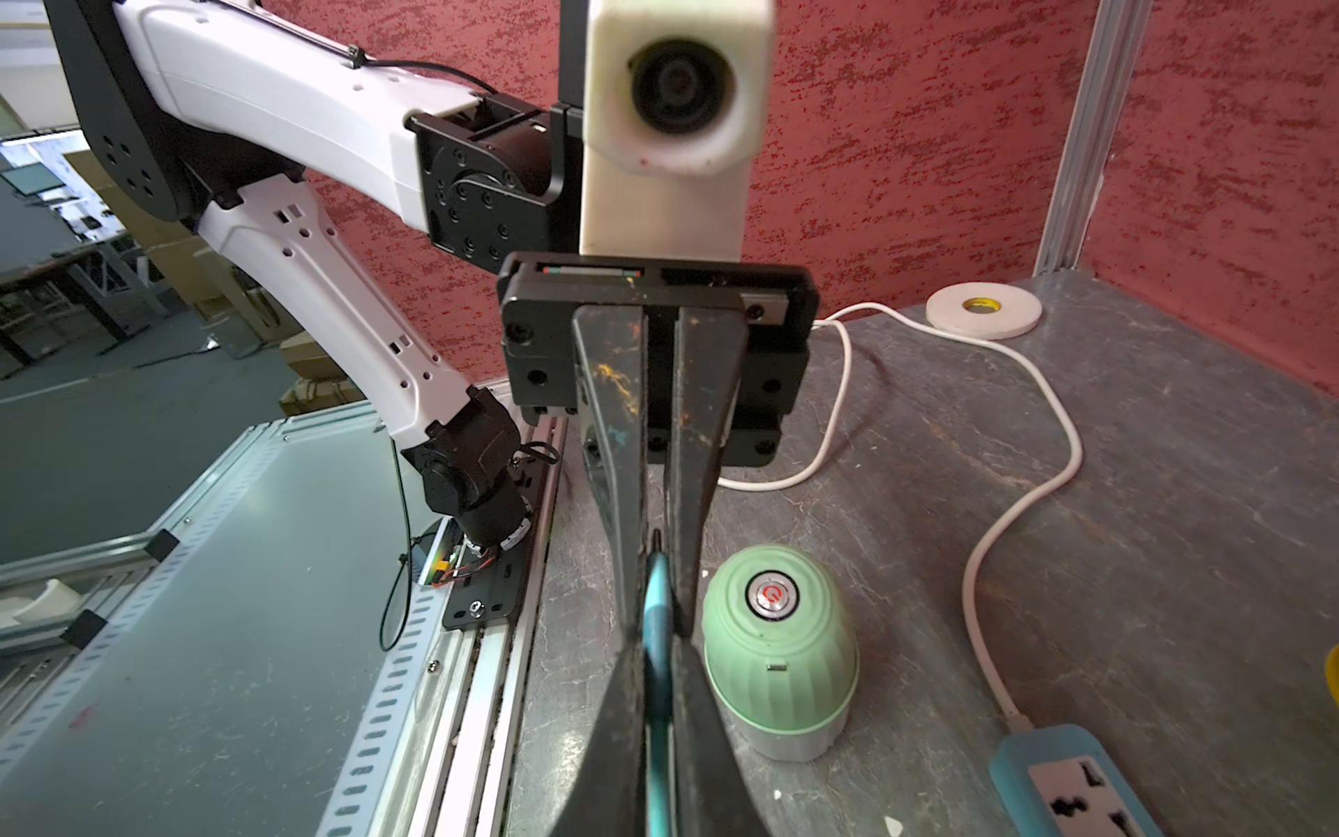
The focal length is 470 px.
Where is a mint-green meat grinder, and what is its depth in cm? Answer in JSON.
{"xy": [779, 652], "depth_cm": 23.5}
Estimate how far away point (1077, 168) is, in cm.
60.5
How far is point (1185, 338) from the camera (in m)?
0.49
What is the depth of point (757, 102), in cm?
10.0
